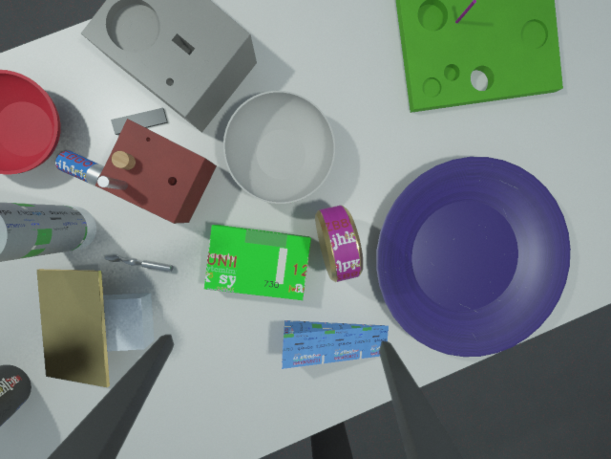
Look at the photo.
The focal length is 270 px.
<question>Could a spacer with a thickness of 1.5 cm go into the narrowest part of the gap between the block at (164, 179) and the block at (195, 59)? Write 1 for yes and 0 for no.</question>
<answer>1</answer>
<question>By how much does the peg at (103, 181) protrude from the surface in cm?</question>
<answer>3.1 cm.</answer>
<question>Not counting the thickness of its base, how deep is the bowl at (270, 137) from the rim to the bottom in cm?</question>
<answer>3.4 cm.</answer>
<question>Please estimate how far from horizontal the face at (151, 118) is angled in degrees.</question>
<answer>0°.</answer>
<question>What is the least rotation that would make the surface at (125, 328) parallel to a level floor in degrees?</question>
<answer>0°.</answer>
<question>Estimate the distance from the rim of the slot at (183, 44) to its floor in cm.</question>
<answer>1.7 cm.</answer>
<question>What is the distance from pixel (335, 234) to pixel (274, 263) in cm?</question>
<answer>9.4 cm.</answer>
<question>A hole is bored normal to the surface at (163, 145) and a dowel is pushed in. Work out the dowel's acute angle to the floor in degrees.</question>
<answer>90°.</answer>
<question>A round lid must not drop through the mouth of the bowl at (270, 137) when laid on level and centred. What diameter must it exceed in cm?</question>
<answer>12.5 cm.</answer>
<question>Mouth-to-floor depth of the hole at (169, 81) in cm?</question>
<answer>0.5 cm.</answer>
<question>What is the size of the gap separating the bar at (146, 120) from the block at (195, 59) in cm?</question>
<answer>0.6 cm.</answer>
